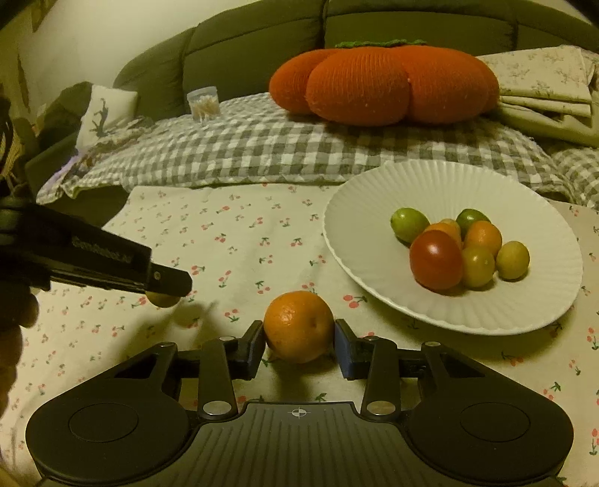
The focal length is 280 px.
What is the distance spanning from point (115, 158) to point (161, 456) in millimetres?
721

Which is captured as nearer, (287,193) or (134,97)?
(287,193)

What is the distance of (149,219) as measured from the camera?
1.178ft

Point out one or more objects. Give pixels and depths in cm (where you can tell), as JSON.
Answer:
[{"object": "fruit", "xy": [163, 300]}, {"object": "white ridged plate", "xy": [374, 195], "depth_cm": 24.3}, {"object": "orange pumpkin cushion", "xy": [382, 81], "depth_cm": 25.4}, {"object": "red tomato", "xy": [436, 260], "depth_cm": 15.0}]

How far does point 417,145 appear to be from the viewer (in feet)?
0.96

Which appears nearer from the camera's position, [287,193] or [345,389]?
[345,389]

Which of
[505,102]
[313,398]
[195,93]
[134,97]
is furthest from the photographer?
[134,97]

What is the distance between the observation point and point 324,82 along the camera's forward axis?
277mm

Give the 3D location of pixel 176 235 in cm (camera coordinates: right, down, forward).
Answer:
(-14.7, -2.9, 30.9)

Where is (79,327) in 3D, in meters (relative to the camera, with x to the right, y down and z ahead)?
(-0.227, 0.070, 0.215)

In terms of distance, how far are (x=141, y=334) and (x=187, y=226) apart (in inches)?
6.16

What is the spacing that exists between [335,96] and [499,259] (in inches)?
9.48

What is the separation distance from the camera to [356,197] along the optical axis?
9.26 inches

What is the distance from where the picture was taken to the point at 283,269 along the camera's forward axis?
0.749 ft

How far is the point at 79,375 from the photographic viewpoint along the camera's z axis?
0.561ft

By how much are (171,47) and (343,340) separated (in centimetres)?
133.0

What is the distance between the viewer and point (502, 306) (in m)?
0.13

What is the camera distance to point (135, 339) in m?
0.20
